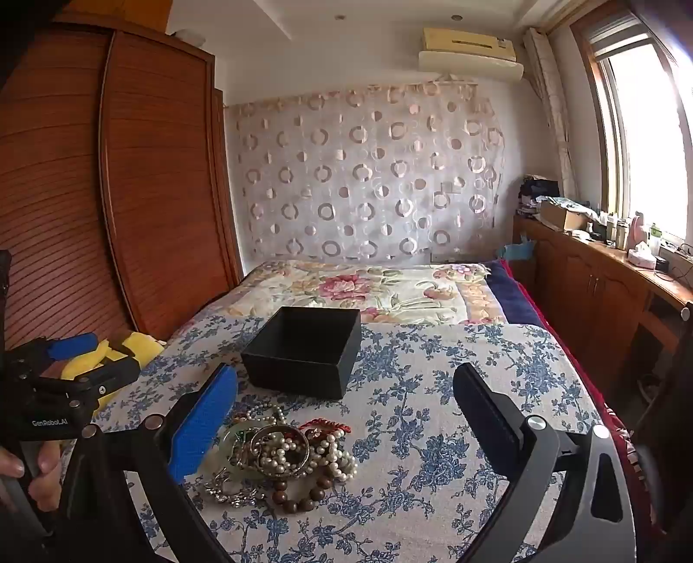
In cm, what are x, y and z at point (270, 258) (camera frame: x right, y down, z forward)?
(-69.6, -31.2, 242.3)

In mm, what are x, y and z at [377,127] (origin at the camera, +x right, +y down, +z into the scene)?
(255, -1307, 1823)

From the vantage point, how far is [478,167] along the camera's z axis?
1.782m

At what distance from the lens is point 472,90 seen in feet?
4.998

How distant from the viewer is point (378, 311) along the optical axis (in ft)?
3.512

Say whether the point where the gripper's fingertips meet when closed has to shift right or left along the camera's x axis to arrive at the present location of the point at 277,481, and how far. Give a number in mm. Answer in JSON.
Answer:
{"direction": "left", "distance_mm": 63}

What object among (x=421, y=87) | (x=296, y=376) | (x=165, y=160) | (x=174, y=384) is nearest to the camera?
(x=296, y=376)

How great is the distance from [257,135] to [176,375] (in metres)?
2.272

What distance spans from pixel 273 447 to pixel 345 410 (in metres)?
0.096

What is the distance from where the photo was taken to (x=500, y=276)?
1235 millimetres

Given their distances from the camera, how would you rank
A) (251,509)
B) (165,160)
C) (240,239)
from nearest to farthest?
1. (251,509)
2. (165,160)
3. (240,239)

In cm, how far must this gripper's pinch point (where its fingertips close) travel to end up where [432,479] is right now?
16.8

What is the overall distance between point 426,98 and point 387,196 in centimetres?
92.1

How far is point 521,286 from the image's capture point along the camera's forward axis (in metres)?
1.125

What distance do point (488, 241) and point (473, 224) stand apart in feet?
0.674

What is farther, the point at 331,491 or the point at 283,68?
the point at 283,68

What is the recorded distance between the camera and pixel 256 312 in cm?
109.0

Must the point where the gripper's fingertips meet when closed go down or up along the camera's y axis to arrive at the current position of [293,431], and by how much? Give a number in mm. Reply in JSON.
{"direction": "down", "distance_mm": 101}

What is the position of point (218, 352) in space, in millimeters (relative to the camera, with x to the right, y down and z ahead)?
(-212, 102, 405)

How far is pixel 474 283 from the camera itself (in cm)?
123.9

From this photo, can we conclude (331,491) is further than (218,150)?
No

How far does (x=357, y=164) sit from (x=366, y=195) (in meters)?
0.265

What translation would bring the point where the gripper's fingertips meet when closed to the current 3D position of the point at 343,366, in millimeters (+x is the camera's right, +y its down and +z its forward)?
(-3, 49, 171)

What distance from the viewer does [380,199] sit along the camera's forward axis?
6.775 ft

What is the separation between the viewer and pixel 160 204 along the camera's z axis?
0.895 metres

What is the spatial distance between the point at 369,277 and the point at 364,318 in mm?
440

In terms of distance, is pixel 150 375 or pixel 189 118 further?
pixel 189 118
